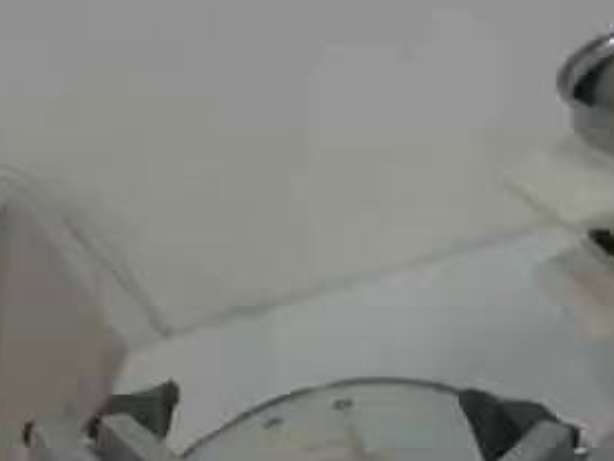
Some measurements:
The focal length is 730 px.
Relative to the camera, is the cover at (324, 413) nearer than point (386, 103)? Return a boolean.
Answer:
True
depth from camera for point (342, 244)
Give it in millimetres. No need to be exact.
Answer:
729 mm
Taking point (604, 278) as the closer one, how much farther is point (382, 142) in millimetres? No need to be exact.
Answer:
339 mm
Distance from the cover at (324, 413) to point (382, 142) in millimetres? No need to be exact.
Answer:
270 mm
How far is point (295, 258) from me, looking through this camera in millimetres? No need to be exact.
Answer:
735 mm
